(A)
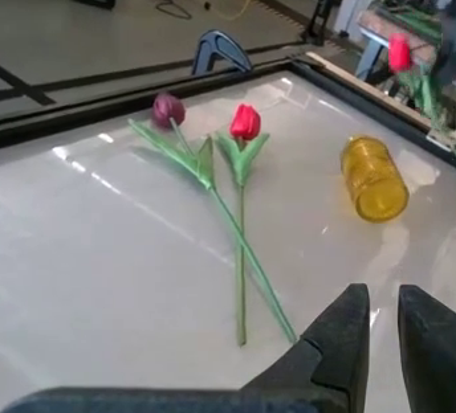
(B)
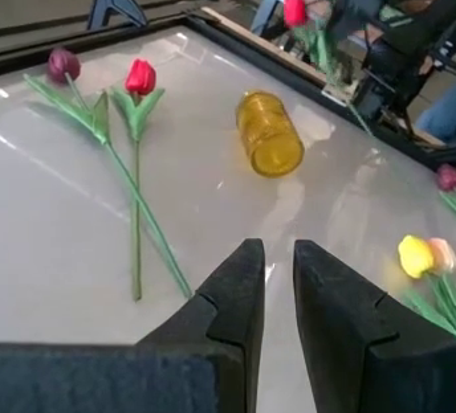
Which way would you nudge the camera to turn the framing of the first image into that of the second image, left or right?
right
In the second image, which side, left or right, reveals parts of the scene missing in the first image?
right
